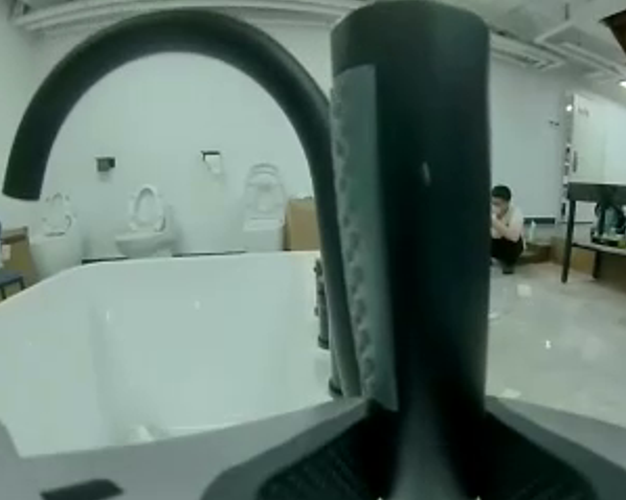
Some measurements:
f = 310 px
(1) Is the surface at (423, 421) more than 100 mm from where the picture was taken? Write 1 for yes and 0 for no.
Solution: 0
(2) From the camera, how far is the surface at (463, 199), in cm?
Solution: I'd say 6.3 cm.
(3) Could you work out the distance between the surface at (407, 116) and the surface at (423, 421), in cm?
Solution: I'd say 7.5 cm.
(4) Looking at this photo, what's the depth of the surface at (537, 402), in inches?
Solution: 36.9 in or so.
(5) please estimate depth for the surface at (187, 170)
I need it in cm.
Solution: Close to 346.4 cm.
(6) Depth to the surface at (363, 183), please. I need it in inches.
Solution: Roughly 2.9 in.
